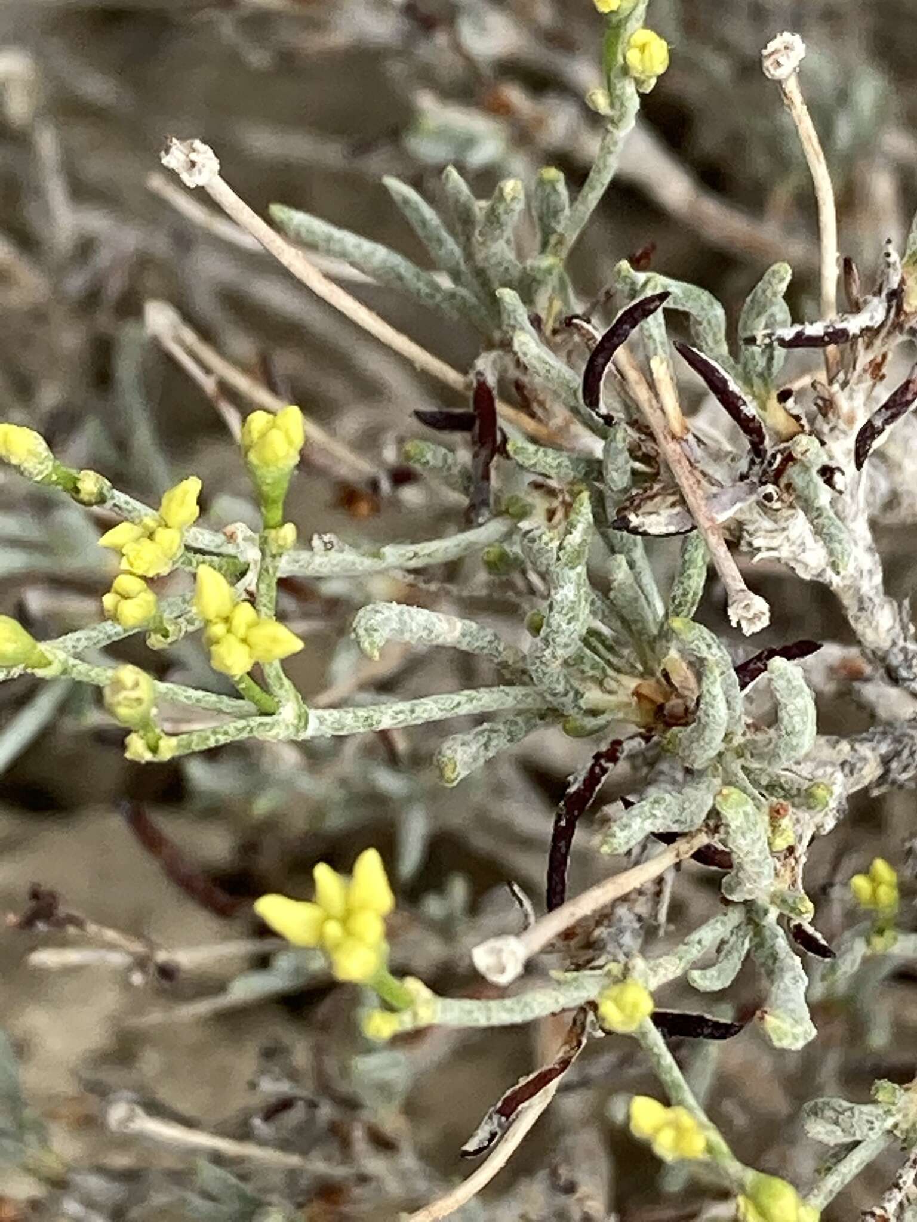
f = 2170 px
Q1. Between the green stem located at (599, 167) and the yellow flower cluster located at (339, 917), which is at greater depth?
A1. Between the green stem located at (599, 167) and the yellow flower cluster located at (339, 917), the greater distance from the camera belongs to the green stem.

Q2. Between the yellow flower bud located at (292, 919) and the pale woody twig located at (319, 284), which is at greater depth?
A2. Between the yellow flower bud located at (292, 919) and the pale woody twig located at (319, 284), the greater distance from the camera belongs to the pale woody twig.

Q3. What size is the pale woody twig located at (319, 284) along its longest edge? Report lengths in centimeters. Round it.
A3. A ruler laid along the pale woody twig located at (319, 284) would read about 3 cm.

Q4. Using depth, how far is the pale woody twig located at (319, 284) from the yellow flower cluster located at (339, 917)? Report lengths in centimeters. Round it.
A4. The distance from the pale woody twig located at (319, 284) to the yellow flower cluster located at (339, 917) is 4 cm.

